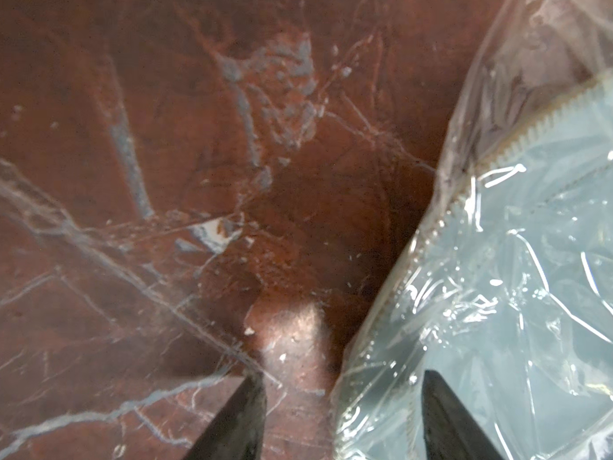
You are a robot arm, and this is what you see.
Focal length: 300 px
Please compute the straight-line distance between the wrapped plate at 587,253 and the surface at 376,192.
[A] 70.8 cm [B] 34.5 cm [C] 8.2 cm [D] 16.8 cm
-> [C] 8.2 cm
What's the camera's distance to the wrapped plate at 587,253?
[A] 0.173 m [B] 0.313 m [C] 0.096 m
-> [C] 0.096 m
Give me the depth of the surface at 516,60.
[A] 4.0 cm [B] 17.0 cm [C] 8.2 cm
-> [C] 8.2 cm
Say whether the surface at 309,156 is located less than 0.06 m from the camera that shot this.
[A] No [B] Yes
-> [A] No
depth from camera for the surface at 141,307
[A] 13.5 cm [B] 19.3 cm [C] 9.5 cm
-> [C] 9.5 cm
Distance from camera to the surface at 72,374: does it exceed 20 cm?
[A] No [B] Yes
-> [A] No
